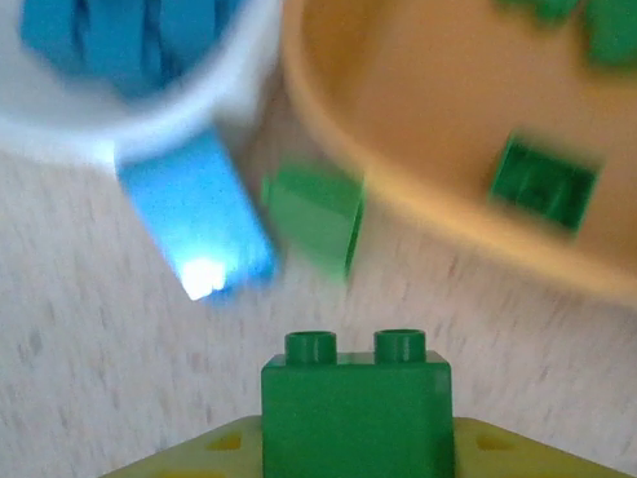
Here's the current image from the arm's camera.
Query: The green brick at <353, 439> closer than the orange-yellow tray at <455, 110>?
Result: yes
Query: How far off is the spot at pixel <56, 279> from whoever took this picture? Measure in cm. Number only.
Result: 19.9
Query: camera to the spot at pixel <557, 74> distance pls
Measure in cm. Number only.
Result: 19.2
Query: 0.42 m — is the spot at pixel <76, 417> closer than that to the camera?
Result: yes
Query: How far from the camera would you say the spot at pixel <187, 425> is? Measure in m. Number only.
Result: 0.183
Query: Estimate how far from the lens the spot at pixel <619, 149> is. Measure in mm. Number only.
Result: 184
